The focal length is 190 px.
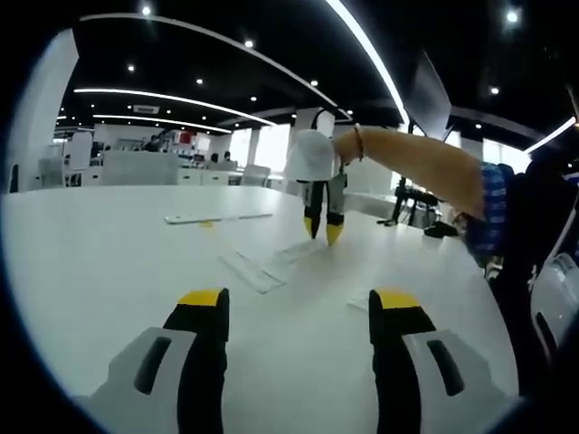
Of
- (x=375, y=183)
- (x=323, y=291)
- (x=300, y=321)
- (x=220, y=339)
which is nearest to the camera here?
(x=220, y=339)

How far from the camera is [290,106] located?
4.61 m

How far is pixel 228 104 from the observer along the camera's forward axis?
4477 millimetres

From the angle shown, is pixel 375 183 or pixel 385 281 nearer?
pixel 385 281

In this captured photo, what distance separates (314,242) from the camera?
16.32 inches

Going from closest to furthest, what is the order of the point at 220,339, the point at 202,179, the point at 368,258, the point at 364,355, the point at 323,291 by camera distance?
the point at 220,339 < the point at 364,355 < the point at 323,291 < the point at 368,258 < the point at 202,179

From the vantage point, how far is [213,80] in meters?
3.15

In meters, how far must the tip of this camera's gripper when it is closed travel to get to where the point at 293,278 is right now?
0.14

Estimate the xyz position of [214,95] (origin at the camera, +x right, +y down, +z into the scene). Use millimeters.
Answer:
(-2109, -3096, 3891)

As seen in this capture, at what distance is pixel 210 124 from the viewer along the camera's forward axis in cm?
534.2

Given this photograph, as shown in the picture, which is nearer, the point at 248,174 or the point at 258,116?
the point at 248,174

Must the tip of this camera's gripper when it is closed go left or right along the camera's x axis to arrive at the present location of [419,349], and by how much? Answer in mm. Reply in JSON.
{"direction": "right", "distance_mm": 49}

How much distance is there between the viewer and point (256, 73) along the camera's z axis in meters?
3.04

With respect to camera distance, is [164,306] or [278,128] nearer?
[164,306]

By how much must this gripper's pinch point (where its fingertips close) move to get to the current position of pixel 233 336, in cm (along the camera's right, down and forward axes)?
(-5.2, 5.3, 1.1)

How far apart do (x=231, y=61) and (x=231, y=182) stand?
235.9 centimetres

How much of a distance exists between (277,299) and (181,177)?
3.00 metres

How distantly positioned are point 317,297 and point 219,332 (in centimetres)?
16.6

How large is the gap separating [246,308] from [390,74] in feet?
12.02

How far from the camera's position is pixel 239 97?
408.1cm

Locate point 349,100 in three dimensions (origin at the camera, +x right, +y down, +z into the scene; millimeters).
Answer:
(1261, -2763, 3892)

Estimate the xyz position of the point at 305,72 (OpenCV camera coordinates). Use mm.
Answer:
(159, -2758, 2948)

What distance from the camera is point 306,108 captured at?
4.63 metres

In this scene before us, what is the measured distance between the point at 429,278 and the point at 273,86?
455.0 centimetres

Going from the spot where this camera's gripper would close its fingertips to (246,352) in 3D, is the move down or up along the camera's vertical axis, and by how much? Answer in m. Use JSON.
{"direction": "down", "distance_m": 0.058}

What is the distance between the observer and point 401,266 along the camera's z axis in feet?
1.07

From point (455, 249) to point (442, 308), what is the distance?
1.511 ft
